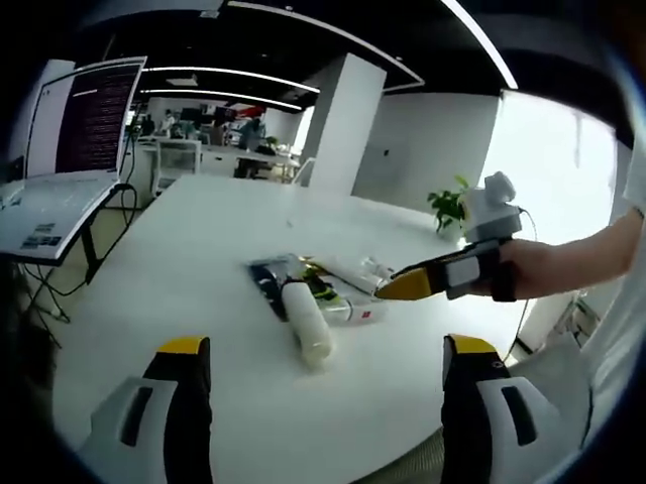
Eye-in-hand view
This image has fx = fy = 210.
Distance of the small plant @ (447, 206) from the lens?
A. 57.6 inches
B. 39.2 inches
B
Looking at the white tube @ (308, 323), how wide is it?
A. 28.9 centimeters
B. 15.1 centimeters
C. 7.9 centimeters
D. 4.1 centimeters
D
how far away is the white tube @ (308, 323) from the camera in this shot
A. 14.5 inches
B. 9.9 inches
B
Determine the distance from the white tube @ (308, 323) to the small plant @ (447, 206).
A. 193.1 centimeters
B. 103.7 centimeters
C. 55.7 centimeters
B
